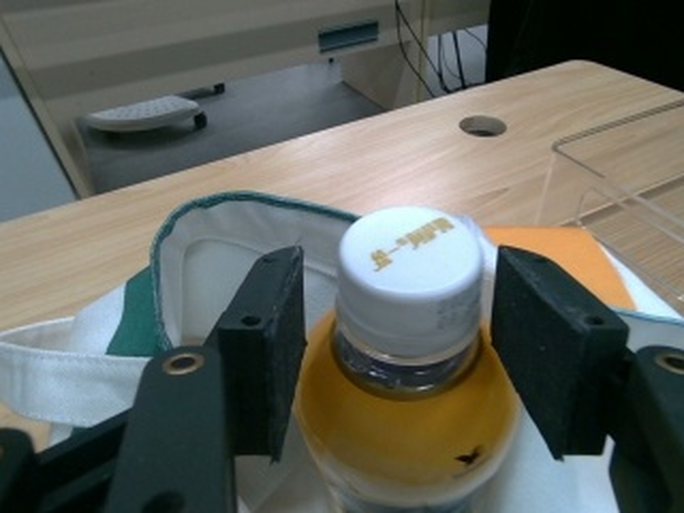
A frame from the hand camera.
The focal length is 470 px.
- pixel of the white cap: x=411, y=261
